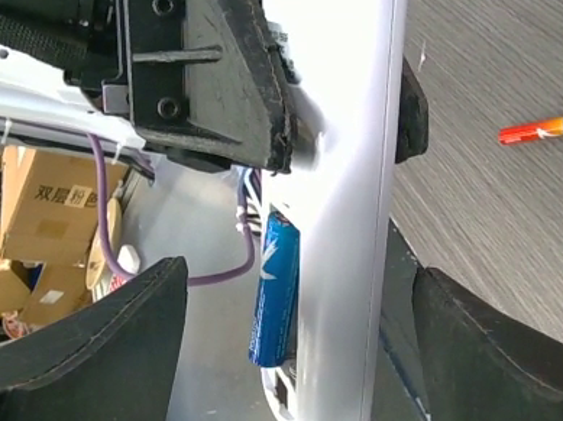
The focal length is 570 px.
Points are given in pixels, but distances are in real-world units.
| line length the spot at pixel (206,101) to the spot at pixel (2,19) | 13.0 cm. |
| line length the spot at pixel (146,31) to the spot at pixel (530,61) | 25.7 cm. |
| line length the spot at pixel (167,55) to the spot at pixel (254,378) | 42.7 cm. |
